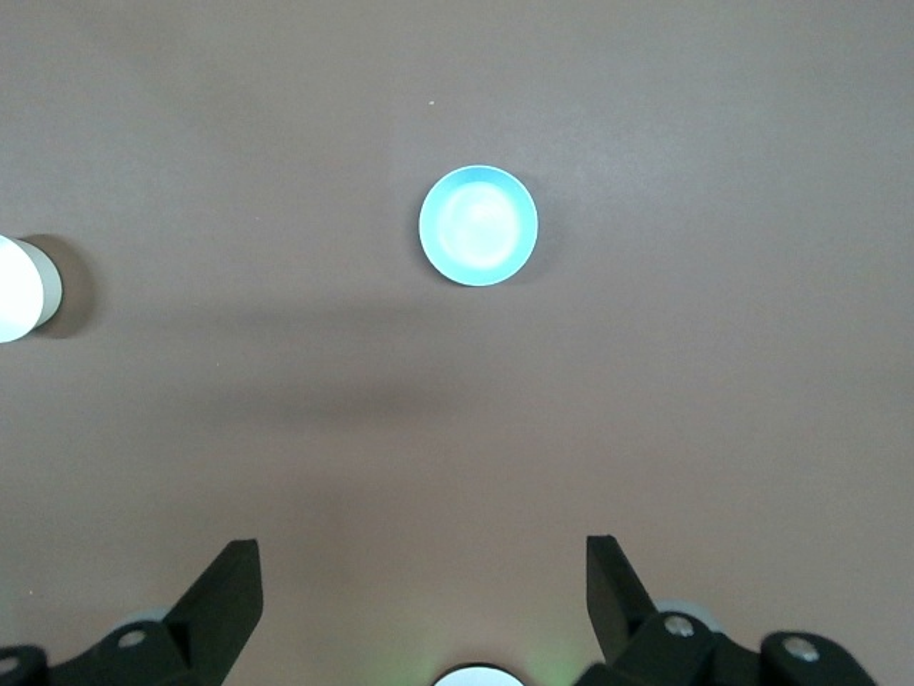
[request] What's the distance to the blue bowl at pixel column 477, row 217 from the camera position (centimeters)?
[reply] roughly 59.3 cm
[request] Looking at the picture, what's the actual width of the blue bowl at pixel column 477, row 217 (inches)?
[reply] roughly 4.8 in
